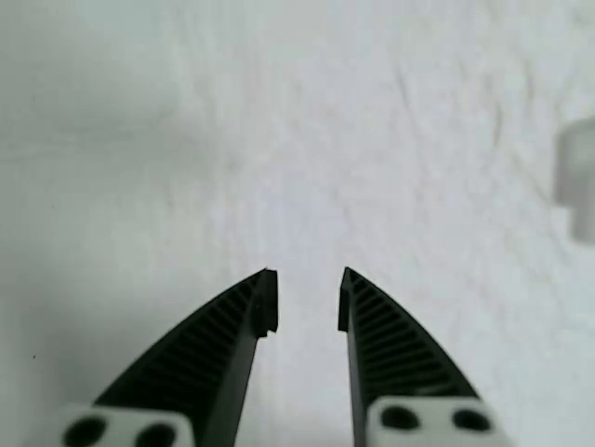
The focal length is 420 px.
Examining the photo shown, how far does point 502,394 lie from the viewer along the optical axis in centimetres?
21.2

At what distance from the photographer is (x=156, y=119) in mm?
186

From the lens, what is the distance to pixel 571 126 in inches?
6.91

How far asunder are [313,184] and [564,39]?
0.116m

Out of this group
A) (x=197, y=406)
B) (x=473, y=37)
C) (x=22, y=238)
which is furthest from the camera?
(x=22, y=238)

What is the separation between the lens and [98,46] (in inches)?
7.05

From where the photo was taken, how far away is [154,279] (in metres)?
0.207

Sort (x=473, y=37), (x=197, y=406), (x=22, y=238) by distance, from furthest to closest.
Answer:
(x=22, y=238) → (x=473, y=37) → (x=197, y=406)

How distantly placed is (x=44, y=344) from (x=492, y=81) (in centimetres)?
25.0

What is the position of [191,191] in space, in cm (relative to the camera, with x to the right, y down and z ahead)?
(-4.8, -1.5, 19.4)

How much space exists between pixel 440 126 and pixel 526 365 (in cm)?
12.6

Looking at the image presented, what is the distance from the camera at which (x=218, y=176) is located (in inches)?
7.51

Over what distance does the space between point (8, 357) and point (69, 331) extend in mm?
41

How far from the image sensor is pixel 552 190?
0.183 meters

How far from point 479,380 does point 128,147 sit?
0.665ft

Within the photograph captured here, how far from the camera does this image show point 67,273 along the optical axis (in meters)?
0.209

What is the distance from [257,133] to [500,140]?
10.4cm

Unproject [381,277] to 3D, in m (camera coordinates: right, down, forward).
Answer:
(0.040, 0.026, 0.199)

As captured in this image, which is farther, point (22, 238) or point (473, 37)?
point (22, 238)

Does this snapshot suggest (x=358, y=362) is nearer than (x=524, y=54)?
Yes

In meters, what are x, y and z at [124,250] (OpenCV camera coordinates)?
(-0.084, 0.013, 0.204)

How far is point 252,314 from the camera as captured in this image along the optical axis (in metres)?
0.114

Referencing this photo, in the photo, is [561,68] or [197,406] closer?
[197,406]
